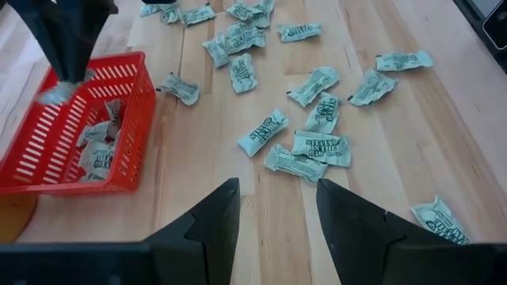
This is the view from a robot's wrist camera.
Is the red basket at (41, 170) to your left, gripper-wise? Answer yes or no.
Yes.
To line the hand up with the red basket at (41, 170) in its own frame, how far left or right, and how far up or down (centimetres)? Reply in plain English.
Move 22.4 centimeters left and 5.5 centimeters down.
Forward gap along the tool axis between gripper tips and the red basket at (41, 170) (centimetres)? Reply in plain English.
Something like 13.2 centimeters.
